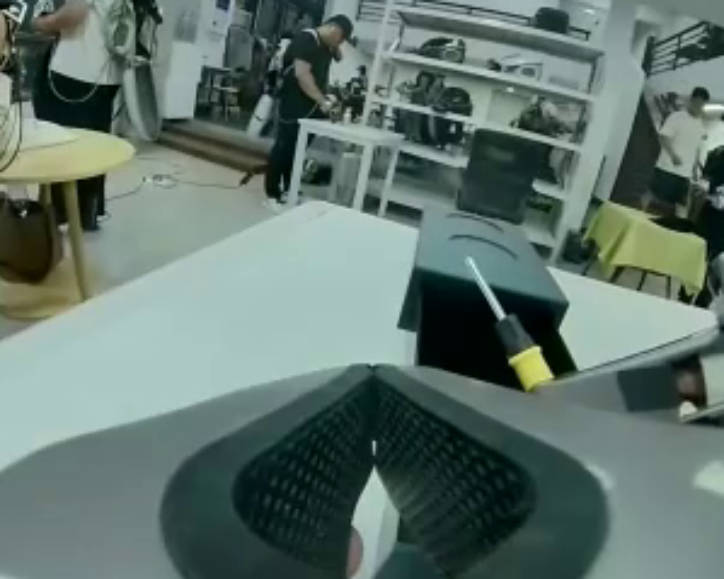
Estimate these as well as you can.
Can you tell me which is farther away, pixel column 308, row 132 or pixel column 238, row 337?
pixel column 308, row 132

Depth to pixel column 424, row 168, please. [meters]
3.83m

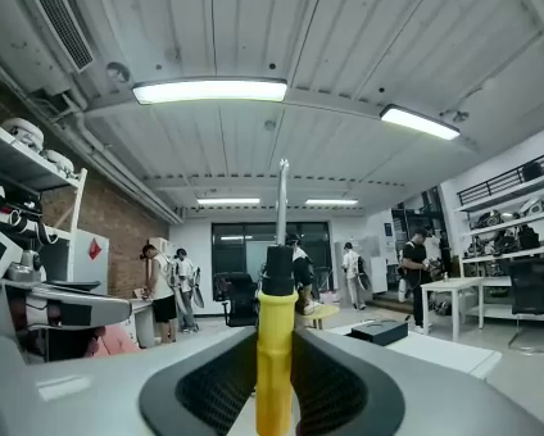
Can you tell me which is farther away, pixel column 168, row 290 or pixel column 391, row 169?
pixel column 391, row 169

Depth to pixel column 200, row 319, please. [meters]
4.29m

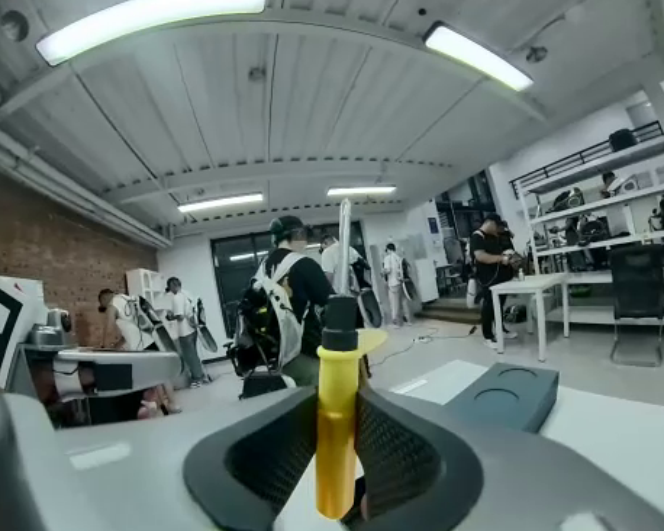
Can you tell me which is farther away, pixel column 499, row 244 or pixel column 451, row 219?
pixel column 451, row 219

Depth to pixel column 219, row 335, please. [meters]
4.15m

